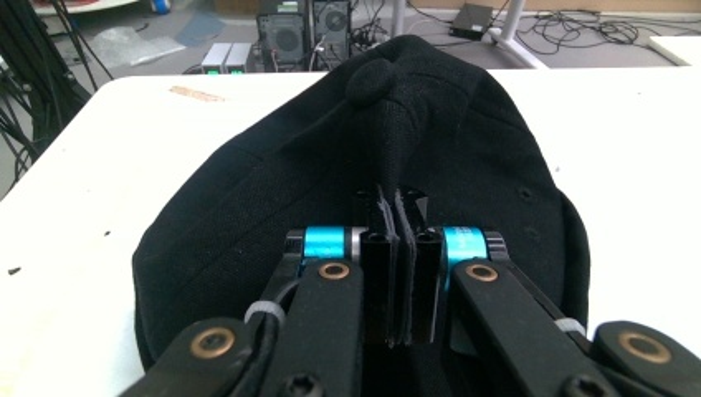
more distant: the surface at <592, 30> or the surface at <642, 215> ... the surface at <592, 30>
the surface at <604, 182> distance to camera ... 22.9 cm
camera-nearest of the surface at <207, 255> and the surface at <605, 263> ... the surface at <207, 255>
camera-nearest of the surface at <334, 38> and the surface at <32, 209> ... the surface at <32, 209>
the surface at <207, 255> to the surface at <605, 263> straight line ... 19.3 cm
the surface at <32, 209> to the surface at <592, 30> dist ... 268.6 cm
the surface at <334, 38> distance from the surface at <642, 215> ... 143.5 cm
